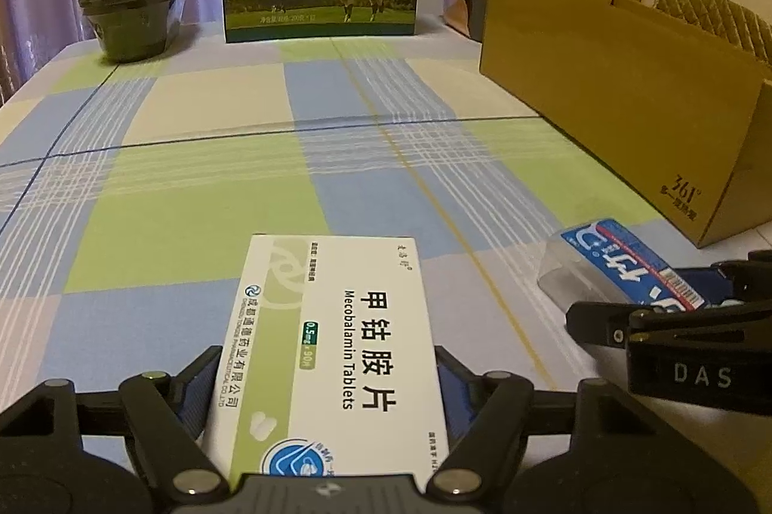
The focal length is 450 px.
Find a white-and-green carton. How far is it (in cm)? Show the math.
Position in the image: (328, 382)
Opposite edges: (221, 360), (435, 362)
Size in pixels = sqrt((435 - 221)**2 + (362 - 360)**2) = 214 px
Actual size ~ 6.7 cm
Depth = focal length * actual size / size in pixels = 450 * 6.7 / 214 = 14.1 cm
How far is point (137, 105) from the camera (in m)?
0.396
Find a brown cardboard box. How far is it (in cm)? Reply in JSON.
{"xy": [682, 113], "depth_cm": 22.5}
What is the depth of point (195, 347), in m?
0.183
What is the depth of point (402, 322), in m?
0.148
